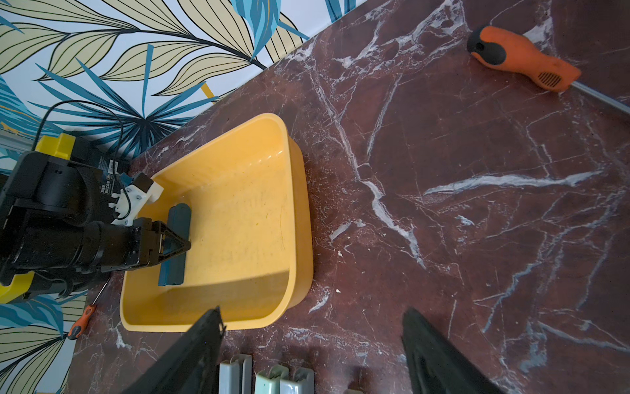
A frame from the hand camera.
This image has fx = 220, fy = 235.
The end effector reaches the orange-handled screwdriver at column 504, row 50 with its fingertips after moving 19.1 cm right, 10.9 cm up and 19.4 cm forward.
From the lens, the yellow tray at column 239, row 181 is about 40.2 cm away.
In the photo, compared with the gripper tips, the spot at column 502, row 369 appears lower.
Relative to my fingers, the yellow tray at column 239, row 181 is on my left.
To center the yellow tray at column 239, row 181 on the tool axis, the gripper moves 13.0 cm left and 7.3 cm down.
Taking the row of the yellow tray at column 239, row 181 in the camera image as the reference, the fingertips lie below it.
